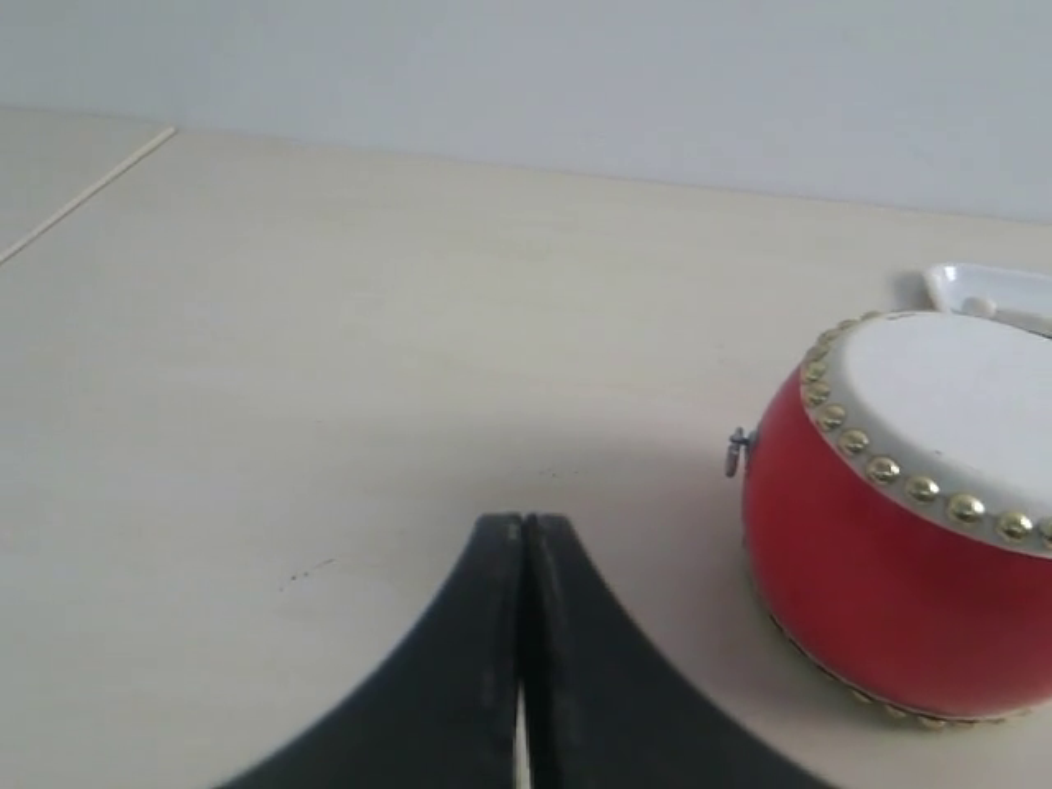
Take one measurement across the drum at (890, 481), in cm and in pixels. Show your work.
Physical size ≈ 13.7 cm
Opposite edges: (890, 314), (890, 712)
Size in pixels = 712 − 314 = 398 px
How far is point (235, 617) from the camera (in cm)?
30.3
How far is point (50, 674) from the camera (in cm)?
28.0
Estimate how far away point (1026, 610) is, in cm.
23.2
